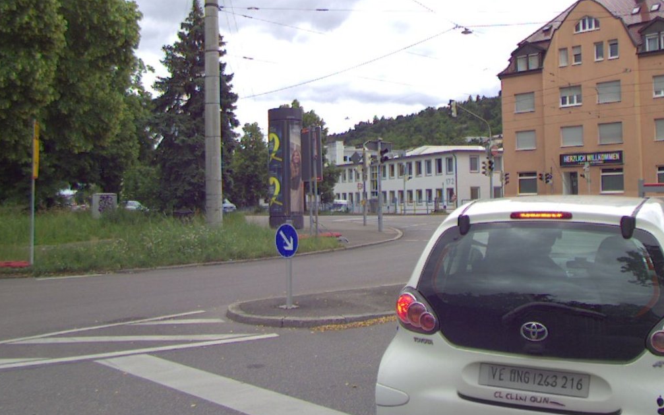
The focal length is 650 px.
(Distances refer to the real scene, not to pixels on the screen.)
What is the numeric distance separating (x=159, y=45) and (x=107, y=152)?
793cm

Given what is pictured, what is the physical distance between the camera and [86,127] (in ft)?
62.4

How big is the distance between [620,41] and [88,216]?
41.9 m

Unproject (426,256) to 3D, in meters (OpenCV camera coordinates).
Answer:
(0.48, 0.24, 3.31)

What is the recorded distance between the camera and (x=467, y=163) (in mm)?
72404

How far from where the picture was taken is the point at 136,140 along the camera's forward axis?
40.6 m

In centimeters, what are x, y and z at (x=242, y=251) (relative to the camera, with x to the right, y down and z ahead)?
(-235, 109, 1696)

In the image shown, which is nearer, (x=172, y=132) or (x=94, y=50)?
(x=94, y=50)

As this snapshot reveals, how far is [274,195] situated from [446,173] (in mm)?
48784

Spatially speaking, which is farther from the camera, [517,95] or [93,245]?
[517,95]

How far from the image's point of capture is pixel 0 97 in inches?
595

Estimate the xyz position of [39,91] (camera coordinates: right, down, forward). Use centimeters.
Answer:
(-718, -275, 1565)

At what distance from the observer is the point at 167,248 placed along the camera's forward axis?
17047 mm

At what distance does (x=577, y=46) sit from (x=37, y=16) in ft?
155

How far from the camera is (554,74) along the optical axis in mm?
54212

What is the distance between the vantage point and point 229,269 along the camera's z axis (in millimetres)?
13445

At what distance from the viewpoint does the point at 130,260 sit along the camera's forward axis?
1573 centimetres

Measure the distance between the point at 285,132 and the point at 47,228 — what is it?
1100 cm

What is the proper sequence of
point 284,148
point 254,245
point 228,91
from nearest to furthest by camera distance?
point 254,245, point 284,148, point 228,91

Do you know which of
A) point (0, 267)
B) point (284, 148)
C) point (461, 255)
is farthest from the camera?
point (284, 148)

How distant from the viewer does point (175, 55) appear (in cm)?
3159

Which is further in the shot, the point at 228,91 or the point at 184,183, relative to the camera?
the point at 228,91

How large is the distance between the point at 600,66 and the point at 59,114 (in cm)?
4504
